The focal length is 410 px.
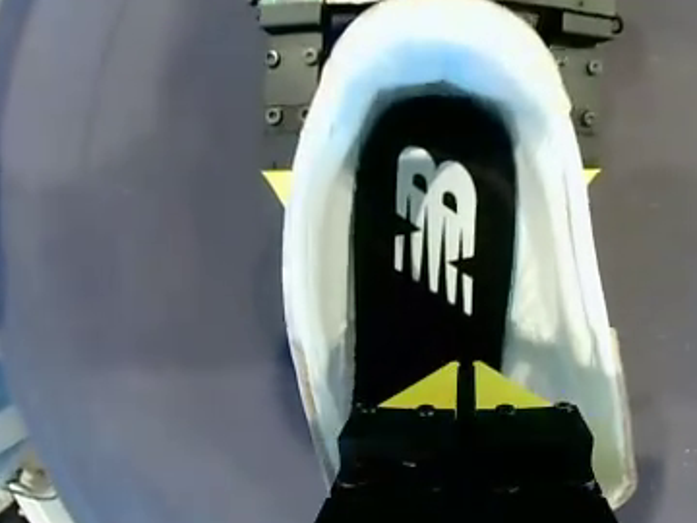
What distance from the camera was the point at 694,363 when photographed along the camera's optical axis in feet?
0.532

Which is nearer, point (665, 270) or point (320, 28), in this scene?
point (320, 28)

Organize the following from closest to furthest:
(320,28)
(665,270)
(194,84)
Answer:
1. (320,28)
2. (665,270)
3. (194,84)

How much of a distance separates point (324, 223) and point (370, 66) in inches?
2.09

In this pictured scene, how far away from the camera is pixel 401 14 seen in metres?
0.063

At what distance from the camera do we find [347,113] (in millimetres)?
89

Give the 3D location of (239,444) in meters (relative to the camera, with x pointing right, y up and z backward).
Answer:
(-0.069, -0.104, -0.215)

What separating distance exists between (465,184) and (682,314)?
147mm

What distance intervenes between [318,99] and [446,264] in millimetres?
78

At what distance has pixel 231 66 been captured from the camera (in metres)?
0.190

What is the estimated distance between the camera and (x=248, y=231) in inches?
7.76

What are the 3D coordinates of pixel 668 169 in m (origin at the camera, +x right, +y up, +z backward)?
(0.158, 0.044, -0.154)

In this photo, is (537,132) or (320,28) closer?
(537,132)

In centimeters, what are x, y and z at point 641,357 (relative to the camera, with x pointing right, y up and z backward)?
(14.7, -5.6, -16.8)

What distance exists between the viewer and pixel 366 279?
0.492 ft

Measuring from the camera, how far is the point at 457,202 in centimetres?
13.8

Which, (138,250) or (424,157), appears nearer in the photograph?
(424,157)

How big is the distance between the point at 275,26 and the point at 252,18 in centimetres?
8.2

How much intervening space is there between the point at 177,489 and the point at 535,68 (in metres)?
0.302

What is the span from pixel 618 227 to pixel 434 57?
0.149 m

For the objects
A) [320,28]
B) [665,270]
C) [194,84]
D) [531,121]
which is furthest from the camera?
[194,84]

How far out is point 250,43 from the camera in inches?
7.37

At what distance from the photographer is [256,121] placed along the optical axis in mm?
190
